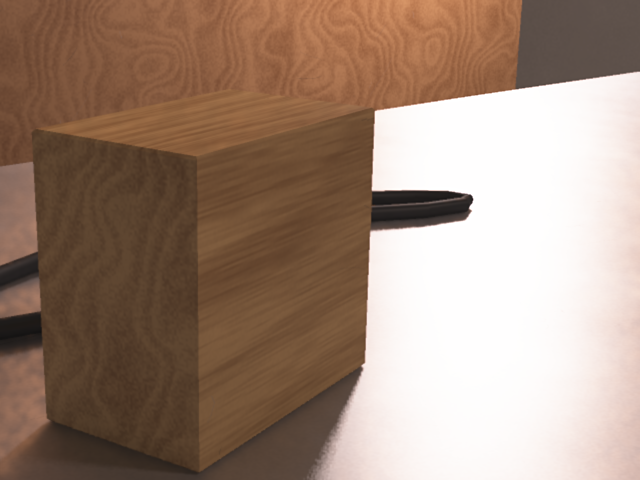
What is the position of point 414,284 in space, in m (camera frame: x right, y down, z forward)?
(0.027, 0.013, 0.310)

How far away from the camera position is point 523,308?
0.29 metres

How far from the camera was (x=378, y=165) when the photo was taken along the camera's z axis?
1.484 ft

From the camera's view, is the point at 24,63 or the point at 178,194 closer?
the point at 178,194

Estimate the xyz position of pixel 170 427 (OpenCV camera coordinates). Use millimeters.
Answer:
(-28, 35, 205)

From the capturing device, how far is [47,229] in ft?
0.69

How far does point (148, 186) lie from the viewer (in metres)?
0.19

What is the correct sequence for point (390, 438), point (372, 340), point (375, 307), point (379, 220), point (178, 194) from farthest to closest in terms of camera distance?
point (379, 220) > point (375, 307) > point (372, 340) > point (390, 438) > point (178, 194)

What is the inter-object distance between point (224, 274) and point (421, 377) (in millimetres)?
68

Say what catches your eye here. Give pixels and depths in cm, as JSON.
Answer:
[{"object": "block", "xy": [201, 266], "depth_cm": 19.3}]

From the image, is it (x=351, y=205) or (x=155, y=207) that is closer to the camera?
(x=155, y=207)

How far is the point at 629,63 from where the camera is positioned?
354.5 centimetres

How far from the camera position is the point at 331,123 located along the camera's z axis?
0.730 ft

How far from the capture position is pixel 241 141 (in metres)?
0.20

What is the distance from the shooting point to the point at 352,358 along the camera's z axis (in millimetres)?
249

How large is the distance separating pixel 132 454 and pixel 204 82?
0.64 m

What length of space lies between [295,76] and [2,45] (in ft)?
0.85

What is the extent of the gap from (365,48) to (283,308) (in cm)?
74.4
